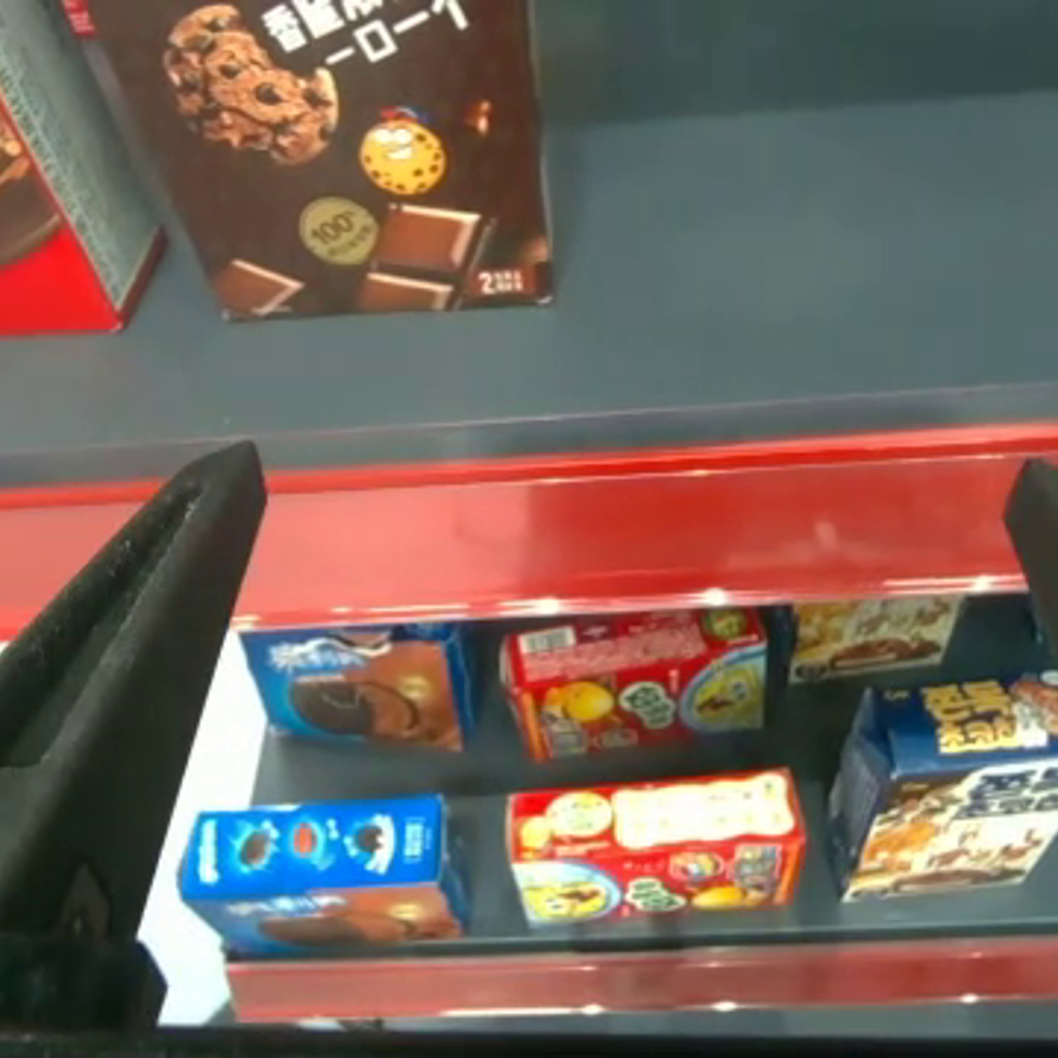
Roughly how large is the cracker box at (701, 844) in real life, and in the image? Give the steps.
True size ≈ 14.1 cm
Edge pixels: (511, 861), (804, 836)
Size in the image = √((804 − 511)² + (861 − 836)²) = 294 px
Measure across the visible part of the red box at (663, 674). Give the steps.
True size ≈ 14.2 cm
Edge pixels: (509, 695), (765, 661)
Size in the image = √((765 − 509)² + (695 − 661)²) = 258 px
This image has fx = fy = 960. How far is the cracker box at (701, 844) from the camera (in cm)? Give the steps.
Depth = focal length × true size / size in the image = 960 × 14.1 / 294 = 46.0 cm
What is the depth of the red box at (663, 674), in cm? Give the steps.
Depth = focal length × true size / size in the image = 960 × 14.2 / 258 = 52.8 cm
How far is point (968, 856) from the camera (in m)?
0.465
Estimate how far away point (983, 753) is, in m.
0.403
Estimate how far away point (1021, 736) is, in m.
0.406
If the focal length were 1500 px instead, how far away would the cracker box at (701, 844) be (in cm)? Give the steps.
Depth = focal length × true size / size in the image = 1500 × 14.1 / 294 = 71.9 cm
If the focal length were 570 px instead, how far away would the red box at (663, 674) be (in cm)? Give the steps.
Depth = focal length × true size / size in the image = 570 × 14.2 / 258 = 31.4 cm
